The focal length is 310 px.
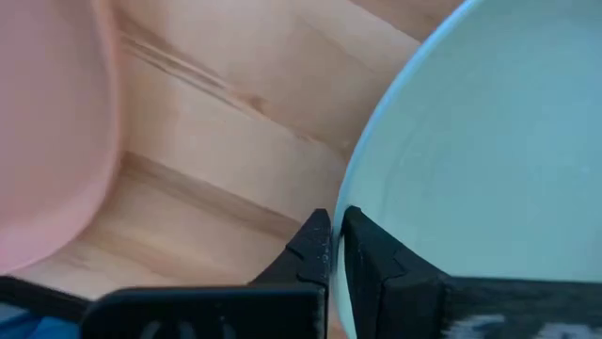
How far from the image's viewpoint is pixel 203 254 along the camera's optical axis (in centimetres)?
15.1

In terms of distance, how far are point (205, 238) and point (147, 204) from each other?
31mm

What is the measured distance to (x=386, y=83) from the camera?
116 mm

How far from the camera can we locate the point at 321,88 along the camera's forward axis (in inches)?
4.58

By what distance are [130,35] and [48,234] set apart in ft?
0.31

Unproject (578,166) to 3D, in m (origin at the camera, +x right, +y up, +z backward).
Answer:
(0.114, 0.002, -0.127)

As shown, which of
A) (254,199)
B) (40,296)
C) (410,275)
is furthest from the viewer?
(40,296)

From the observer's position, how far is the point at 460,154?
12.2cm

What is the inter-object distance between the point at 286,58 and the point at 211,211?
75 mm

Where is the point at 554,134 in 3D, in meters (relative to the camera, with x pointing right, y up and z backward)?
(0.099, 0.014, -0.120)

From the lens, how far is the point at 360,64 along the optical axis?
0.370 feet

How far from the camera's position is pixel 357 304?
0.08 meters

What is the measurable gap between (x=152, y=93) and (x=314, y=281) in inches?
3.84

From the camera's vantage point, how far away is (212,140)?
12.5cm

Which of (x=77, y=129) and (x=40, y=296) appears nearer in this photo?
(x=77, y=129)

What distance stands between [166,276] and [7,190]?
0.08m

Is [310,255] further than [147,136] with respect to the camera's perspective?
No

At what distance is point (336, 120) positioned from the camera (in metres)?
0.12

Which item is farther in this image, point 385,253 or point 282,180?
point 282,180

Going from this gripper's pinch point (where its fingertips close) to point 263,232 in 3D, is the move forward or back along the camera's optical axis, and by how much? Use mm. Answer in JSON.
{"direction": "forward", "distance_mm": 36}

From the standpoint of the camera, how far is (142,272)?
15.5 centimetres

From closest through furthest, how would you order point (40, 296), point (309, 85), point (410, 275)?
point (410, 275), point (309, 85), point (40, 296)

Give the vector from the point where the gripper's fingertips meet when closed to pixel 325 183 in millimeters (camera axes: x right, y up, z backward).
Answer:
(-2, 13, -25)

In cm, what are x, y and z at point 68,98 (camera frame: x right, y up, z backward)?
(-9.0, 2.7, -11.4)

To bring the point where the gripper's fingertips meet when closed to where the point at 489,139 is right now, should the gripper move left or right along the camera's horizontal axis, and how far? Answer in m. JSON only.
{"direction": "right", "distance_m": 0.062}

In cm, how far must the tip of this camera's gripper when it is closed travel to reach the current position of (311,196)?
2.9

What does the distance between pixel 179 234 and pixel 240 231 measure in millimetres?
29
